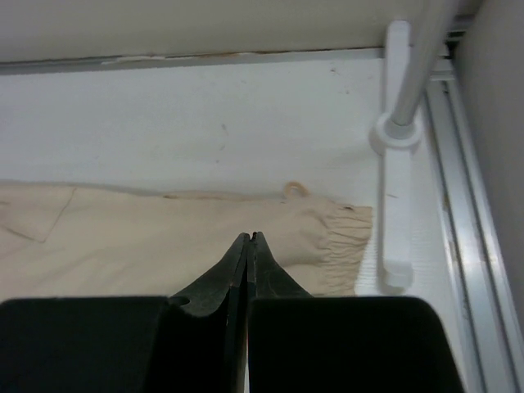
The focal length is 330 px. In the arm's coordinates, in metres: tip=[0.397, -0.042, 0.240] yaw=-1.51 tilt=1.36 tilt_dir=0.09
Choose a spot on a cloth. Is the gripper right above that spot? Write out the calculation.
Cloth: at (74, 241)
Spot straight below the gripper: (282, 312)
Error right in the picture ≈ -0.221 m
Error up in the picture ≈ 0.070 m
Picture right, in the arm's axes = (cos(yaw), sin(yaw)) = (cos(-1.51), sin(-1.51)) = (0.061, -0.998)
Picture up, in the arm's axes = (-sin(yaw), cos(yaw)) = (0.998, 0.061)
Move = error right × picture right + error up × picture up = -0.221 × (0.061, -0.998) + 0.070 × (0.998, 0.061) = (0.056, 0.225) m
Target = tip + move = (0.397, -0.042) + (0.056, 0.225) = (0.453, 0.183) m
Length of the move = √(0.056² + 0.225²) = 0.232 m
Lined up (within 0.02 m)? 0.232 ≥ 0.02, so no
